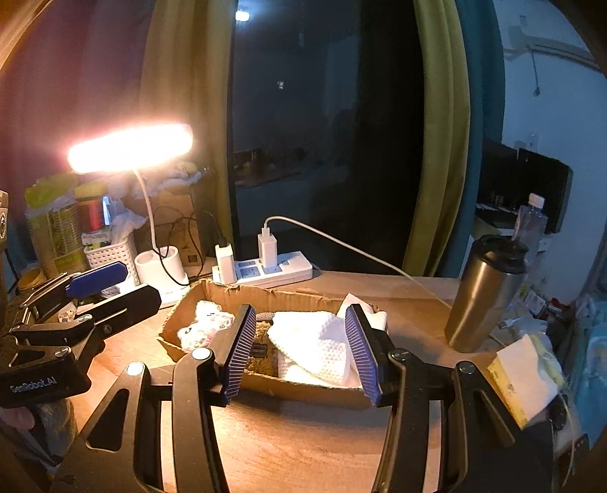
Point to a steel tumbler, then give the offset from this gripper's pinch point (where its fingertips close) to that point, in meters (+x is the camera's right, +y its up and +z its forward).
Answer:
[486,292], offset (0.233, -0.020, 0.092)

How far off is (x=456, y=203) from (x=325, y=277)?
665 mm

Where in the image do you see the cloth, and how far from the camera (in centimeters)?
(315,341), 23.3 centimeters

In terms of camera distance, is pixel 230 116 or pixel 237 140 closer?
pixel 230 116

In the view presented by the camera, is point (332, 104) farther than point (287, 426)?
Yes

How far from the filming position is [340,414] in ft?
0.706

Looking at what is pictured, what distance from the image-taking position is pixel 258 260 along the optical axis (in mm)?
469

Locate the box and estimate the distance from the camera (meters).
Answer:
(304,391), 0.199 meters

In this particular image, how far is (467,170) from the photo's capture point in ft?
2.315

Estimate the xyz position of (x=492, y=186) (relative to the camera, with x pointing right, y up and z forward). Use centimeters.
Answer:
(116.1, 37.5, 101.5)

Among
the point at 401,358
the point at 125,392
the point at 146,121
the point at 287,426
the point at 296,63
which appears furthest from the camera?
the point at 296,63

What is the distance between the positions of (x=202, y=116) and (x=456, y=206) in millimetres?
903

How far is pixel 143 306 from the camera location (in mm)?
107

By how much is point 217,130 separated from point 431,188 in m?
0.712

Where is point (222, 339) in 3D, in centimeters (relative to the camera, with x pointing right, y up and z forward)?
(-3.3, -3.8, 8.9)

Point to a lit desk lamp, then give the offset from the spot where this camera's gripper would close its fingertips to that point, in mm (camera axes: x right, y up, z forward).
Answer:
[129, 148], offset (-192, 148, 61)

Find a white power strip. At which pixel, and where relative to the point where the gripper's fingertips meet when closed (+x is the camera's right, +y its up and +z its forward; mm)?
[265, 272], offset (-66, -10, 301)

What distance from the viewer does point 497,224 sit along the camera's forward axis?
2.558 feet

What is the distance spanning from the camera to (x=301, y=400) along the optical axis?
0.736 feet

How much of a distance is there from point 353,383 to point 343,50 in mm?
906

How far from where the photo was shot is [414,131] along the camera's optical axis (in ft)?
2.357

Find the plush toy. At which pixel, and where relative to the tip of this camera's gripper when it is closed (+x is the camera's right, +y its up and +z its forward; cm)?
(205,326), offset (-11.3, -5.6, 11.9)

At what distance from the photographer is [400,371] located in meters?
0.068
